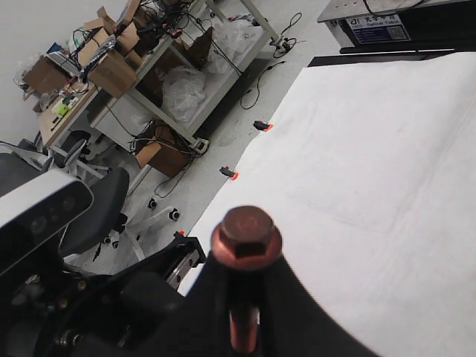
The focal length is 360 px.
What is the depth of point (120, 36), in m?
2.552
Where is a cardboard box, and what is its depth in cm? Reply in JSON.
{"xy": [113, 74], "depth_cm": 221.5}
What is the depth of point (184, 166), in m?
2.806
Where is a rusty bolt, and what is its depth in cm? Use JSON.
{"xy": [247, 241], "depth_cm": 9.6}
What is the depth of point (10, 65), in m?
3.741
